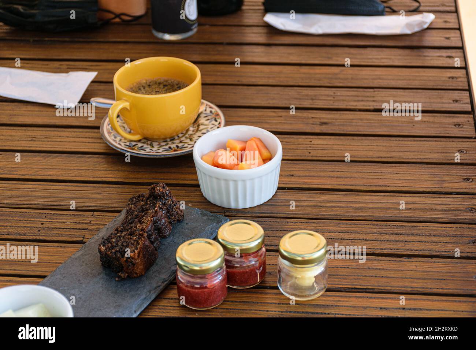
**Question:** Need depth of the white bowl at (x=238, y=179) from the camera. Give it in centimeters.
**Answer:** The white bowl at (x=238, y=179) sits about 83.5 cm away.

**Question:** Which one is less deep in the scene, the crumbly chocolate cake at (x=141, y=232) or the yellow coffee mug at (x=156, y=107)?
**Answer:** It's the crumbly chocolate cake.

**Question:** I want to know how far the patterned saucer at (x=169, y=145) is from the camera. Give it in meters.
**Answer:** 0.932 m or so.

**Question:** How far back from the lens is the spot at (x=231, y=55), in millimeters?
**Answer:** Its depth is about 1167 mm.

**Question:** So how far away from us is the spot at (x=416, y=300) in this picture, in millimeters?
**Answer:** Depth: 755 mm.

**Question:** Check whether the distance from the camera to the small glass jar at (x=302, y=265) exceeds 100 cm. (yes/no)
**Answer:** no

